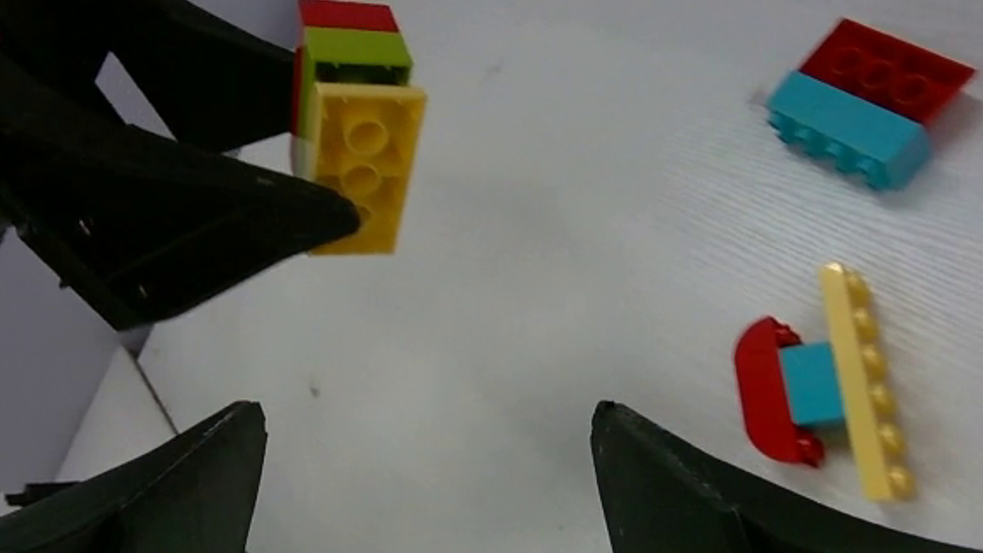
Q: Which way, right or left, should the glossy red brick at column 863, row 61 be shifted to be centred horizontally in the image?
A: left
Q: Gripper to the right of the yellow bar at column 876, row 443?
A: no
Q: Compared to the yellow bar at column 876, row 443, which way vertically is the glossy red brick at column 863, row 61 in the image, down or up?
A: up
